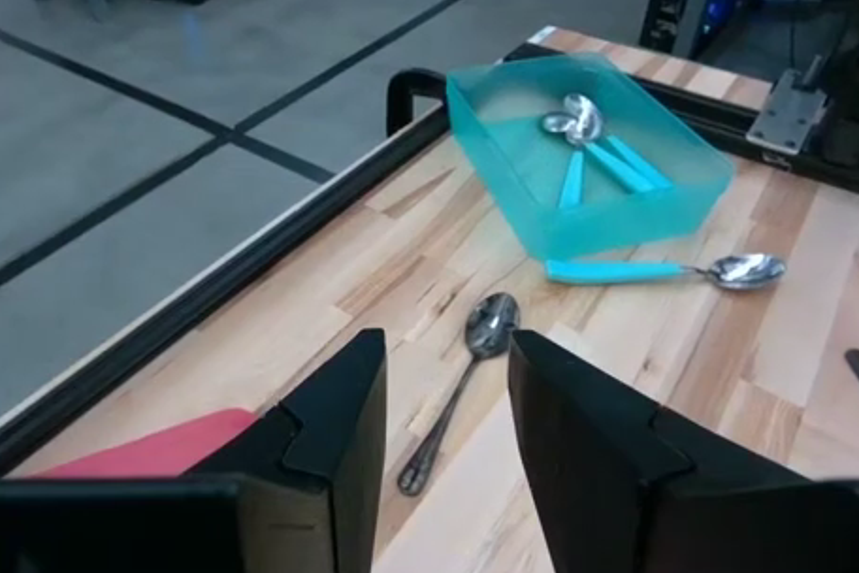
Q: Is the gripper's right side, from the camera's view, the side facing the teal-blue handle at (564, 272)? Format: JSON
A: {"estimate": "yes"}
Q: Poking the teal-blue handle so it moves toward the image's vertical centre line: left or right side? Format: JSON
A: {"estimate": "right"}
